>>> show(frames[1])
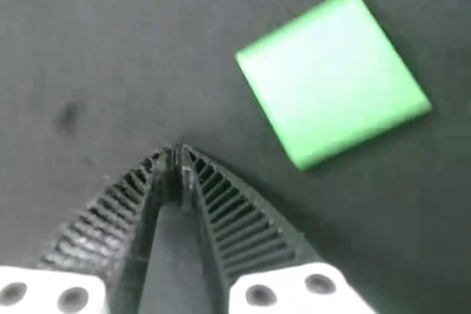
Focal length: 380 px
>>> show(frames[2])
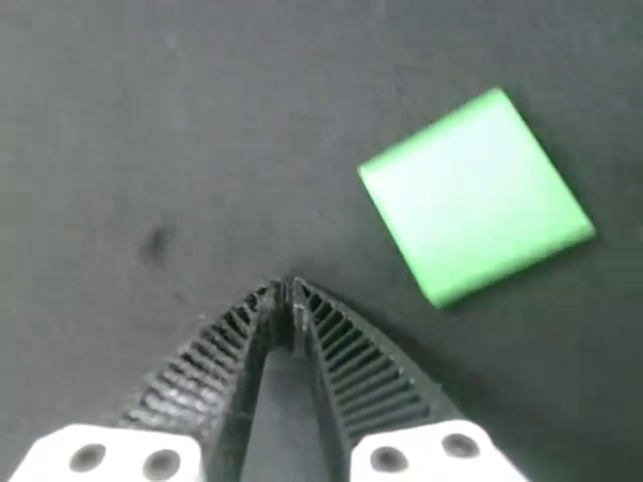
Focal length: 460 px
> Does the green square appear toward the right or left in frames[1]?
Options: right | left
right
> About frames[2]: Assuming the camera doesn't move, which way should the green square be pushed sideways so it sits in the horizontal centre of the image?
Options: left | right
left
